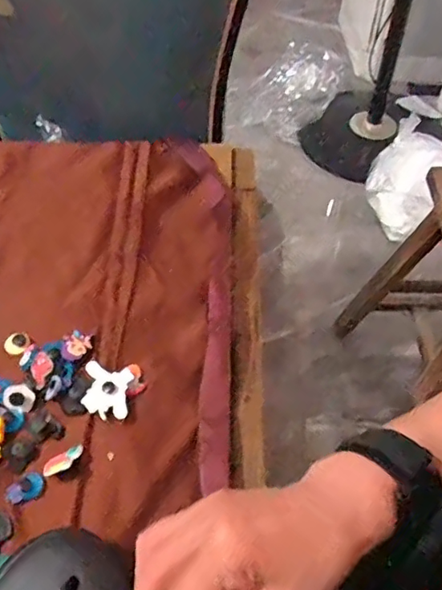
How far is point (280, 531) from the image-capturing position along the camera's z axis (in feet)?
0.92

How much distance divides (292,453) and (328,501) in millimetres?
790

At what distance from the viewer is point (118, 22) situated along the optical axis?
588 mm

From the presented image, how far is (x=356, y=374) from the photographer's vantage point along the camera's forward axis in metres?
1.15

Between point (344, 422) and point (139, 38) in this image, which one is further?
point (344, 422)

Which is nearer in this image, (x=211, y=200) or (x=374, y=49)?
(x=211, y=200)

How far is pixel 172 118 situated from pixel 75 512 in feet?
1.46

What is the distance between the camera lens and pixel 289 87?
1543 mm

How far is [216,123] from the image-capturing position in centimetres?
66.7

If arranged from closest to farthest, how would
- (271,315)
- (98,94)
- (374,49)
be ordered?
(98,94) → (271,315) → (374,49)

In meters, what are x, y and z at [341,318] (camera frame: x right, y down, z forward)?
(0.245, 0.047, 1.121)

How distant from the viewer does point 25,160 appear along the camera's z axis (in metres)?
0.62

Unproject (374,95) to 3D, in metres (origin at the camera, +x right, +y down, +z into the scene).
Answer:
(0.416, -0.542, 1.502)

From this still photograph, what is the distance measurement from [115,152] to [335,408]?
71.1cm

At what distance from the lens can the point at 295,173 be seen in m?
1.48

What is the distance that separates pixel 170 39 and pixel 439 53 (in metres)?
1.11

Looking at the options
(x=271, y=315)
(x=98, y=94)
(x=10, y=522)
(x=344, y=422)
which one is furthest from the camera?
(x=271, y=315)

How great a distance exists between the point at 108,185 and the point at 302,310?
635mm

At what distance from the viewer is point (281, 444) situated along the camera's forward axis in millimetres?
1069

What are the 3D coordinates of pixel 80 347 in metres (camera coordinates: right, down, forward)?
(-0.118, 0.045, 0.464)

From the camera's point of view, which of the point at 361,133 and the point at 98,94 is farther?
the point at 361,133

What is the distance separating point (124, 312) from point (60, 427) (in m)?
0.12

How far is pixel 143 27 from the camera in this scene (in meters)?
0.59
